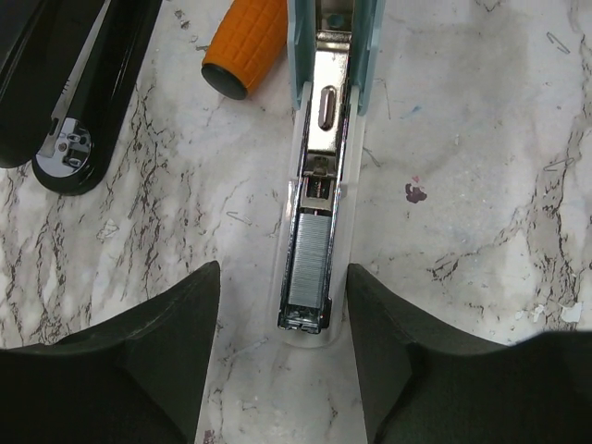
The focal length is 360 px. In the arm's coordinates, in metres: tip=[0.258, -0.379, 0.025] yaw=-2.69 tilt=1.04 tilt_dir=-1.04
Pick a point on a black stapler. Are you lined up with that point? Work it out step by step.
Black stapler: pixel (72, 53)
Going straight down, the gripper lands at: (286, 273)
Gap right in the image ≈ -0.081 m
Gap up in the image ≈ 0.088 m
Image right, in the arm's axes = (cos(yaw), sin(yaw)) = (cos(-2.69), sin(-2.69)) = (-0.900, -0.436)
Image up, in the arm's axes = (-sin(yaw), cos(yaw)) = (0.436, -0.900)
Move = gap right × image right + gap up × image up = -0.081 × (-0.900, -0.436) + 0.088 × (0.436, -0.900) = (0.111, -0.044) m
Goal = tip + move = (0.258, -0.379) + (0.111, -0.044) = (0.369, -0.423) m
Length of the move = √(0.111² + (-0.044)²) = 0.119 m
Lined up (within 0.02 m)? 0.119 ≥ 0.02, so no
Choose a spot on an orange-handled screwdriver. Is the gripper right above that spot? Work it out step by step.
Orange-handled screwdriver: pixel (247, 43)
Going straight down, the gripper lands at: (286, 273)
Gap right in the image ≈ -0.010 m
Gap up in the image ≈ 0.091 m
Image right, in the arm's axes = (cos(yaw), sin(yaw)) = (cos(-2.69), sin(-2.69)) = (-0.900, -0.436)
Image up, in the arm's axes = (-sin(yaw), cos(yaw)) = (0.436, -0.900)
Move = gap right × image right + gap up × image up = -0.010 × (-0.900, -0.436) + 0.091 × (0.436, -0.900) = (0.049, -0.078) m
Goal = tip + move = (0.258, -0.379) + (0.049, -0.078) = (0.307, -0.457) m
Length of the move = √(0.049² + (-0.078)²) = 0.092 m
Lined up (within 0.02 m)? 0.092 ≥ 0.02, so no
